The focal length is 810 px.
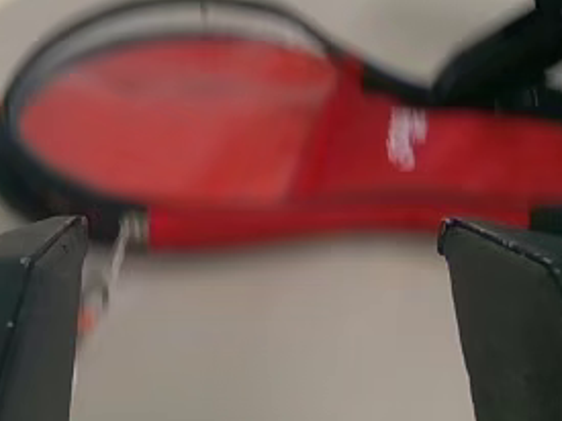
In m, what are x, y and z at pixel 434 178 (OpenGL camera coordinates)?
(0.062, 0.013, -0.338)

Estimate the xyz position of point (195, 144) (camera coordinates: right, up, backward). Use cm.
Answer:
(-3.9, 3.0, -36.3)

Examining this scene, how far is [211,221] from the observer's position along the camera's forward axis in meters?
0.317

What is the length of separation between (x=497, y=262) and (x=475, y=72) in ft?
0.945

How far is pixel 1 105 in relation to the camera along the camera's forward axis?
0.385m

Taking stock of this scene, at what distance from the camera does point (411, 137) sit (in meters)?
0.360

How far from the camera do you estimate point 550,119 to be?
1.190 feet

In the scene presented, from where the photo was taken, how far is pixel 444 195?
32.7 cm

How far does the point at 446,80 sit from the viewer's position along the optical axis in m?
0.375

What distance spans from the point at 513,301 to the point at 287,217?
235 millimetres

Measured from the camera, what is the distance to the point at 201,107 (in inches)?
15.23

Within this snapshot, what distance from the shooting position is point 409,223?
12.82 inches

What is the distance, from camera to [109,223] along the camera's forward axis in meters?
0.320

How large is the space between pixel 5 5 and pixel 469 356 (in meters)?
0.513

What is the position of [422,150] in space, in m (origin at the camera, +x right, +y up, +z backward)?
(0.060, 0.026, -0.353)
